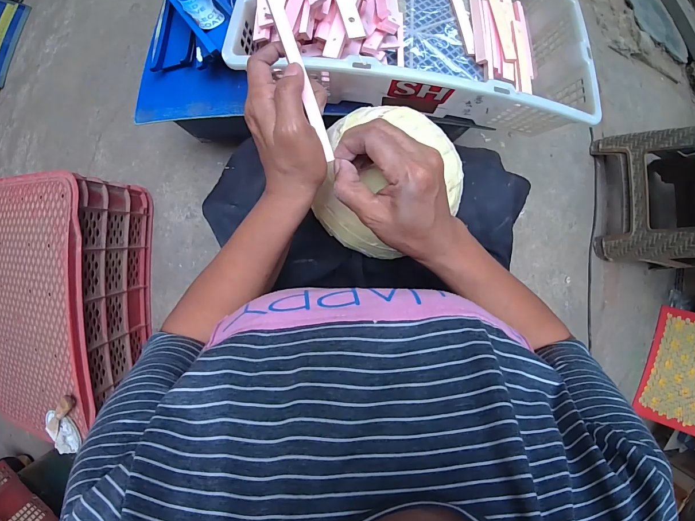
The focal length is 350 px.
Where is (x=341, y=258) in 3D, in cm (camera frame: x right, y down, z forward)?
(-0.7, -0.2, 41.1)

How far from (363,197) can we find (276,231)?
72 mm

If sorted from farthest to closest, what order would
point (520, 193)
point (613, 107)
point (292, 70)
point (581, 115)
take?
point (613, 107), point (520, 193), point (581, 115), point (292, 70)

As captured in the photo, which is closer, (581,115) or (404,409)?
(404,409)

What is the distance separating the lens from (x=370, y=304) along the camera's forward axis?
0.228m

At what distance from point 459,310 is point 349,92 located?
372 mm

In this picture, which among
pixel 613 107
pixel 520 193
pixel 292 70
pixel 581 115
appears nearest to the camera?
pixel 292 70

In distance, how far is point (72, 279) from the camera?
50.1 cm

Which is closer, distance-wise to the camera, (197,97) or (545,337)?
(545,337)

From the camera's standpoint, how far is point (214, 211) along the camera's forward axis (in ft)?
1.447

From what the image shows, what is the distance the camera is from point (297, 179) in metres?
0.242

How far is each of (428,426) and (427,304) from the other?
80mm

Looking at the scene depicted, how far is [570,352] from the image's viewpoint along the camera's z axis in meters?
0.261

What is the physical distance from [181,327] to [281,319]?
12.7cm

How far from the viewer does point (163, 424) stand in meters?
0.154

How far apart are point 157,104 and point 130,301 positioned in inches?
18.77

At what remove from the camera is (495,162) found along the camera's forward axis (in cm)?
41.3

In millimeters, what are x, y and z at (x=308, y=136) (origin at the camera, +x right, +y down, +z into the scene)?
(-25, -82, 221)

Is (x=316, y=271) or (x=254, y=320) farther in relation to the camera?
(x=316, y=271)

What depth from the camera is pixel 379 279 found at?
0.402 m

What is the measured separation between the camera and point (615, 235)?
0.759 meters

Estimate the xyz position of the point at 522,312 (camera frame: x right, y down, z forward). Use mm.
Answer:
(158, 46, 288)

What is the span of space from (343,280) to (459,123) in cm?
33.2
